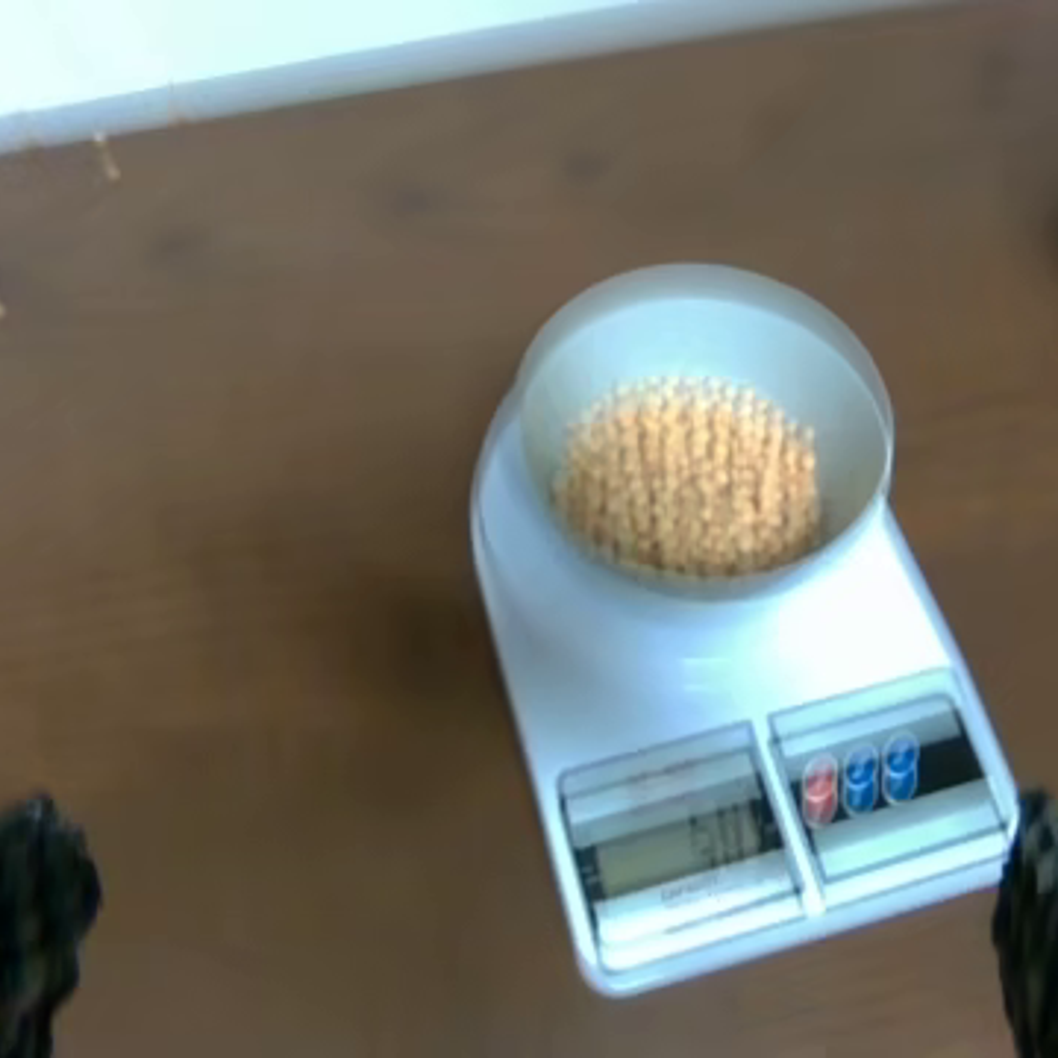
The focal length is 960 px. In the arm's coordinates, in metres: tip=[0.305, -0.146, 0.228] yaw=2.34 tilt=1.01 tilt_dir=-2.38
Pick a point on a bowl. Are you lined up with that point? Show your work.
Bowl: pixel (853, 442)
Where the gripper would land if it went straight down: (532, 1036)
Gap right in the picture ~ 0.103 m
Gap up in the picture ~ 0.171 m
Picture right, in the arm's axes = (cos(yaw), sin(yaw)) = (cos(2.34), sin(2.34)) = (-0.696, 0.718)
Picture up, in the arm's axes = (-sin(yaw), cos(yaw)) = (-0.718, -0.696)
Move = gap right * picture right + gap up * picture up = 0.103 * (-0.696, 0.718) + 0.171 * (-0.718, -0.696) = (-0.194, -0.045) m
New position = tip + move = (0.305, -0.146) + (-0.194, -0.045) = (0.111, -0.191) m
Distance to move = sqrt((-0.194)**2 + (-0.045)**2) = 0.199 m
Lined up (within 0.02 m)? 0.199 >= 0.02, so no
